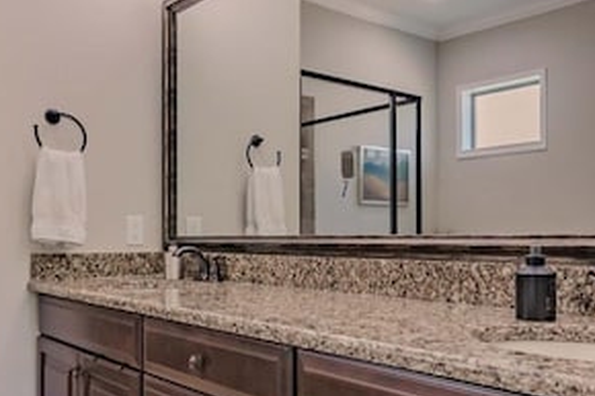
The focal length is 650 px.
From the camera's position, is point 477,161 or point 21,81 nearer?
point 477,161

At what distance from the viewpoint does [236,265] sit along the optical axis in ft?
7.59

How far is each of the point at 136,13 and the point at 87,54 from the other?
287mm

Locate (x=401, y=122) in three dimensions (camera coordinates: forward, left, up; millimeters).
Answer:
(1763, -279, 204)

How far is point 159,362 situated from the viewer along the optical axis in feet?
5.20

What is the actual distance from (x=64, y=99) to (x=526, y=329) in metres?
1.84

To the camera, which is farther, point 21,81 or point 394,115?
point 21,81

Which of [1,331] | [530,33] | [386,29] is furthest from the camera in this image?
[1,331]

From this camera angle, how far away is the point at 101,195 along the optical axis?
2.48m

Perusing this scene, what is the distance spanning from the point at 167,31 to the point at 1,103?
2.40ft

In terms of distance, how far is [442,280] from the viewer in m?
1.65

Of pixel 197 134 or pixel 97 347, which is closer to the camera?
pixel 97 347

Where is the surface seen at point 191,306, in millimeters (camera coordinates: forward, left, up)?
(1524, 246, -254)

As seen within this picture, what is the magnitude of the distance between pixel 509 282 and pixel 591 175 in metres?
0.30

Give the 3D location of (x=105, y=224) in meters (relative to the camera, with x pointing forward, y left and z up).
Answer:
(2.49, 0.73, -0.10)

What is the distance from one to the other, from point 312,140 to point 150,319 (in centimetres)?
77

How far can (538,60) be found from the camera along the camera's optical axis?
4.91 feet

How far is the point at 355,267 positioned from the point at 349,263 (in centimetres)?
3

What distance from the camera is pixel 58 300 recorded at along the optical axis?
213 cm

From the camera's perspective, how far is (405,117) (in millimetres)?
1752

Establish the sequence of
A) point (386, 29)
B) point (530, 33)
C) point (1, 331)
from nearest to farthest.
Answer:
point (530, 33) → point (386, 29) → point (1, 331)

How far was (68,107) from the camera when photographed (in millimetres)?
2410

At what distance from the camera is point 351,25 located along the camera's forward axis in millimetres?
1928
